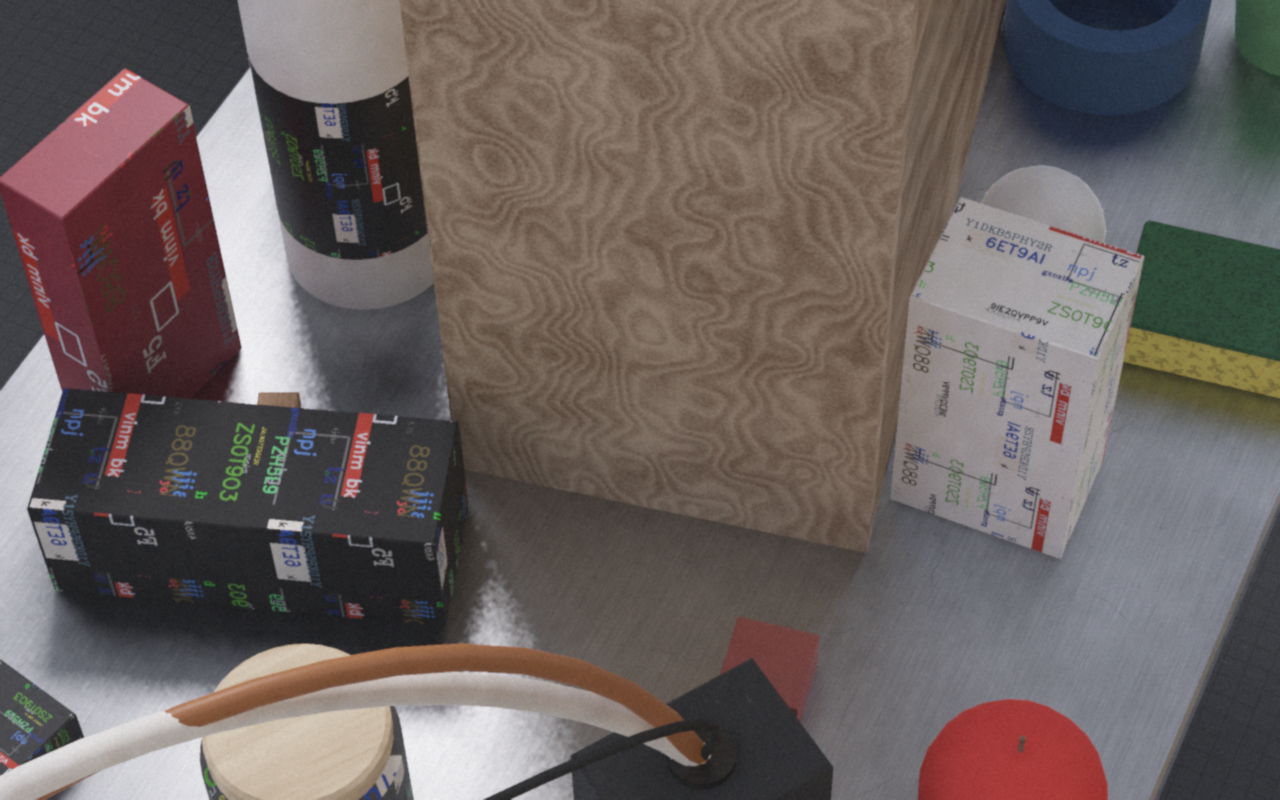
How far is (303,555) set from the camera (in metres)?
1.272

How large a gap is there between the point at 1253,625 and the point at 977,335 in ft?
2.865

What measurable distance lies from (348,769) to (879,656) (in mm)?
286

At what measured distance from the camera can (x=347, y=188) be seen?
1348 mm

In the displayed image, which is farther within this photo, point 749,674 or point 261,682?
point 749,674

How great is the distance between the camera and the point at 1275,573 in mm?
2045

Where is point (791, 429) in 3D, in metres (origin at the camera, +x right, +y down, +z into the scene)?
(0.069, 0.013, 1.265)

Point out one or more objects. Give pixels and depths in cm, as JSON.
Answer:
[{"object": "box", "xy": [124, 246], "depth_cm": 127.6}]

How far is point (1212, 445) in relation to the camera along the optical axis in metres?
1.363

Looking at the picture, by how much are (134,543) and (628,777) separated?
0.276 meters

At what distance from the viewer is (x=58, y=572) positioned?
1310 mm

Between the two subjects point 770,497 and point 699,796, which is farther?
point 770,497

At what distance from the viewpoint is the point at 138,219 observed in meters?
1.275

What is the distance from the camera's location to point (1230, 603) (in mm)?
1308

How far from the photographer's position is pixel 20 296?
222.5cm

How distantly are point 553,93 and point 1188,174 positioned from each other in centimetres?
47.4

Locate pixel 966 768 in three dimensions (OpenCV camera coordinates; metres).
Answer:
(0.139, 0.157, 1.179)

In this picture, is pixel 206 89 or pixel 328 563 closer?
pixel 328 563
